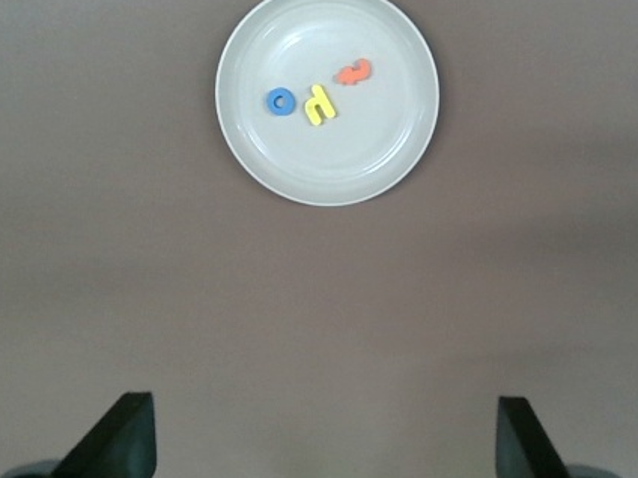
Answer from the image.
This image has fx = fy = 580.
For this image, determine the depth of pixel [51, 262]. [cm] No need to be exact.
62 cm
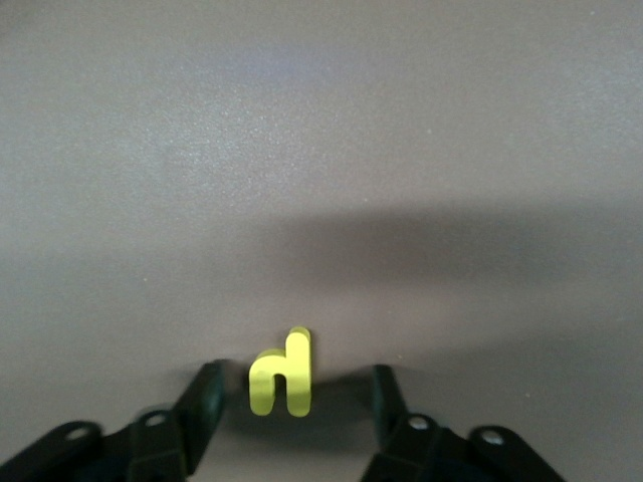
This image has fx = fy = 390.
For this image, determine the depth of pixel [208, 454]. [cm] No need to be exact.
16 cm
